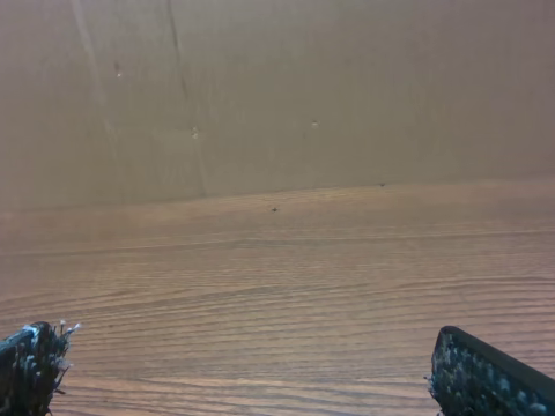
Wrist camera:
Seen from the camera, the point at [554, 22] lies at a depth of 51.5 cm.
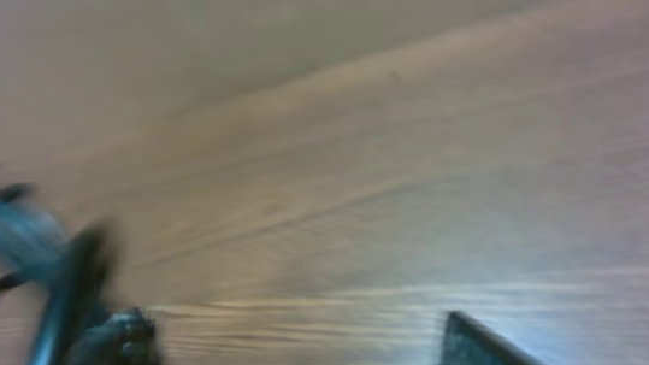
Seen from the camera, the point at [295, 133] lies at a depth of 55.7 cm.
